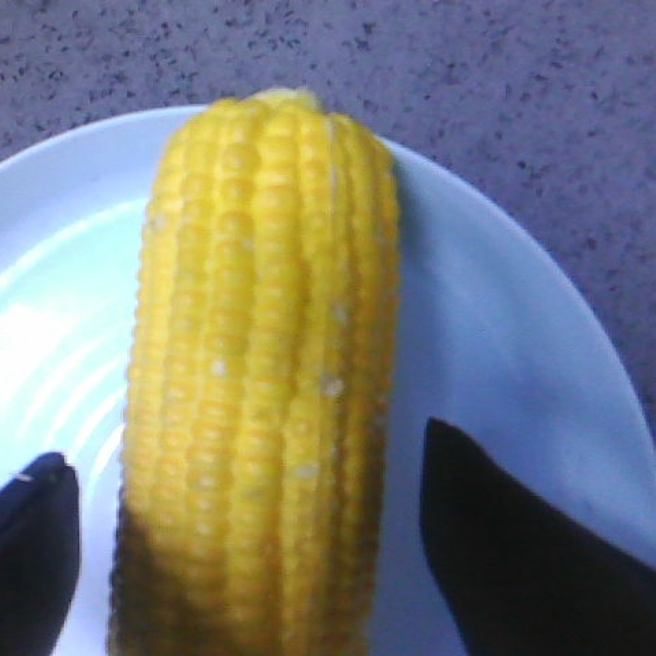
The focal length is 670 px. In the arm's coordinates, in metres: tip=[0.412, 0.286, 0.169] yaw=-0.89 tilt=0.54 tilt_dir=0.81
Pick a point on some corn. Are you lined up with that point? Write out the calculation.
Corn: pixel (263, 356)
Going straight down, the gripper lands at: (258, 496)
Offset right in the image ≈ 0.002 m
Offset up in the image ≈ 0.024 m
Image right, in the arm's axes = (cos(yaw), sin(yaw)) = (cos(-0.89), sin(-0.89)) = (0.629, -0.777)
Image up, in the arm's axes = (-sin(yaw), cos(yaw)) = (0.777, 0.629)
Move = offset right · image right + offset up · image up = 0.002 · (0.629, -0.777) + 0.024 · (0.777, 0.629) = (0.020, 0.014) m
New position = tip + move = (0.412, 0.286) + (0.020, 0.014) = (0.432, 0.300) m
Length of the move = √(0.020² + 0.014²) = 0.024 m
Lined up (within 0.02 m)? 0.024 ≥ 0.02, so no
